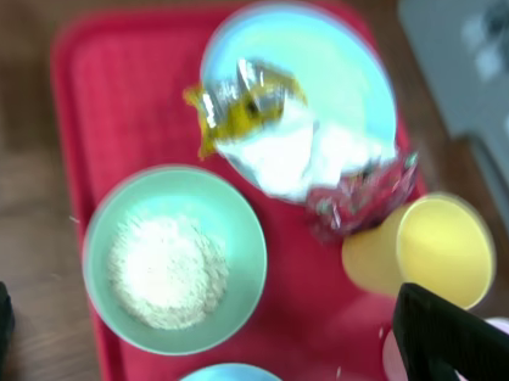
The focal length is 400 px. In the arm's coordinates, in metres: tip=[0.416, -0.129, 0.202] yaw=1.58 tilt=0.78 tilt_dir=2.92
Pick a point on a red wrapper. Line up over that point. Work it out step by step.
Red wrapper: pixel (350, 206)
Spot straight below the gripper: (143, 289)
Gap right in the image ≈ 0.140 m
Gap up in the image ≈ 0.059 m
Image right, in the arm's axes = (cos(yaw), sin(yaw)) = (cos(1.58), sin(1.58)) = (-0.009, 1.000)
Image up, in the arm's axes = (-sin(yaw), cos(yaw)) = (-1.000, -0.009)
Move = gap right × image right + gap up × image up = 0.140 × (-0.009, 1.000) + 0.059 × (-1.000, -0.009) = (-0.060, 0.139) m
Target = tip + move = (0.416, -0.129) + (-0.060, 0.139) = (0.356, 0.010) m
Length of the move = √((-0.060)² + 0.139²) = 0.151 m
Lined up to begin with (within 0.02 m)? 0.151 ≥ 0.02, so no
